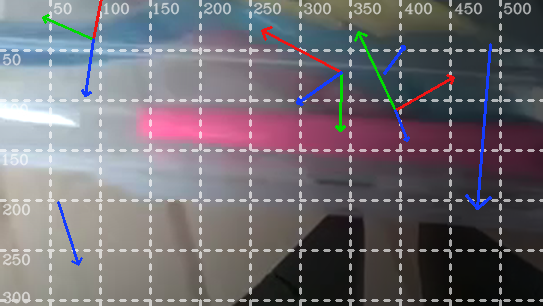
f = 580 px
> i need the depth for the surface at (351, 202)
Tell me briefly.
Around 0.128 m.
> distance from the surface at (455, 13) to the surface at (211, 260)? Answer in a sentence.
That's roughly 0.080 m.
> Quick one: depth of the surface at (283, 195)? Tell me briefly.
Maybe 0.133 m.
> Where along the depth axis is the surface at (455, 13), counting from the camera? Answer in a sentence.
The camera is 0.122 m from the surface at (455, 13).
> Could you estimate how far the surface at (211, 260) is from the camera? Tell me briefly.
About 0.141 m.
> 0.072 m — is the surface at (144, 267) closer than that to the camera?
no
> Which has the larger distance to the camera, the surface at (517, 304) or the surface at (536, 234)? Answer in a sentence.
The surface at (536, 234) is more distant.
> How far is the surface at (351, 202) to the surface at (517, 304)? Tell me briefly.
About 0.064 m, straight-line.
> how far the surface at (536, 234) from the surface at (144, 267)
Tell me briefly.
~0.092 m
